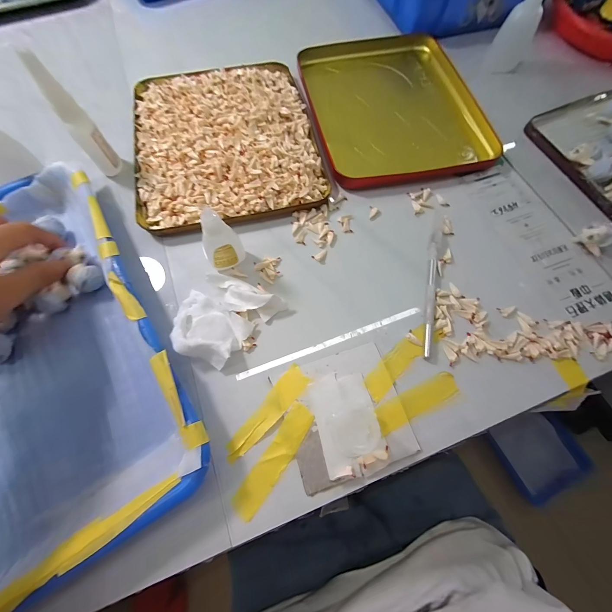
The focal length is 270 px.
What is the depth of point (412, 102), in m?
0.336
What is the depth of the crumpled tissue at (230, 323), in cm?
23.5
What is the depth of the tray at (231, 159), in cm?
30.8
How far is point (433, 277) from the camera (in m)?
0.252
